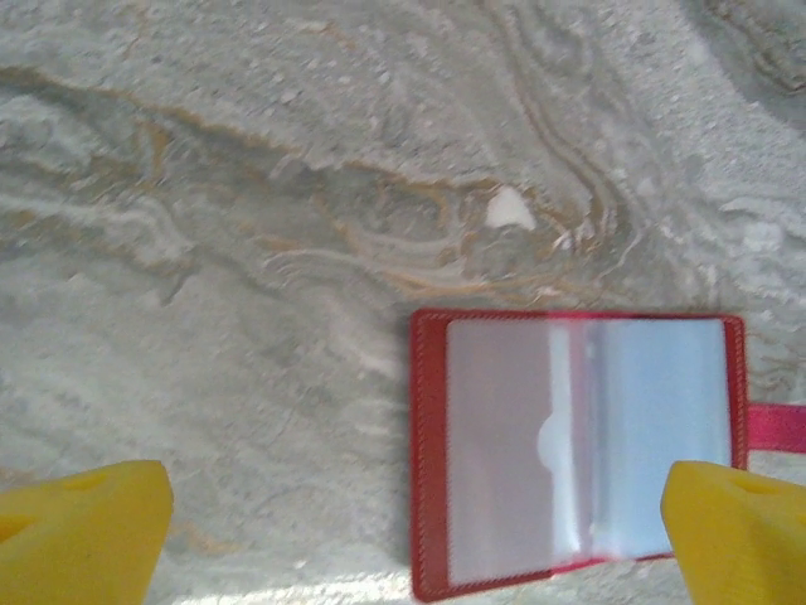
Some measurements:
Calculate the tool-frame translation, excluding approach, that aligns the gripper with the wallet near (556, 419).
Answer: right: 5.7 cm and down: 5.7 cm
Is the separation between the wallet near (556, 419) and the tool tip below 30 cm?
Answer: yes
